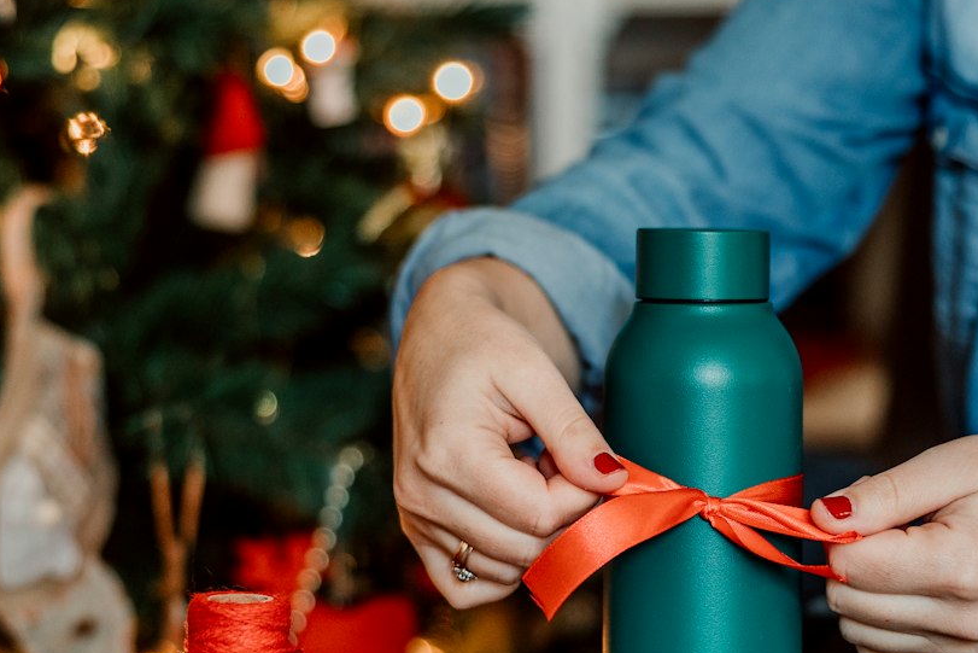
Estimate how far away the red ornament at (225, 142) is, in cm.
134.5
